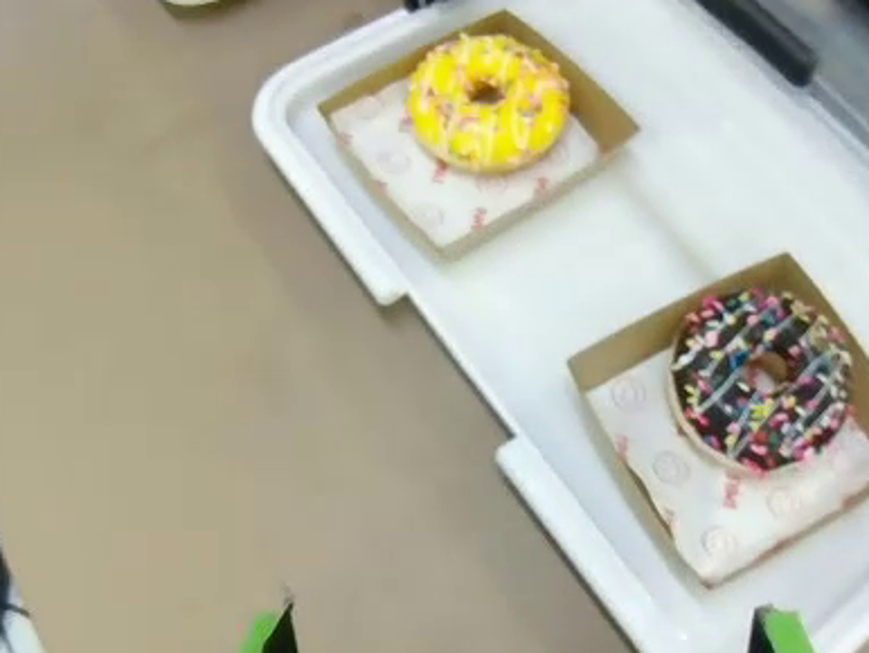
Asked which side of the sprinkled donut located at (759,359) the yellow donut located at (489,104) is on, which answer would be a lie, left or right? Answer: Right.
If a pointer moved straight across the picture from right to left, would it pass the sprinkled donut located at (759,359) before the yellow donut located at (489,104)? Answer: Yes.
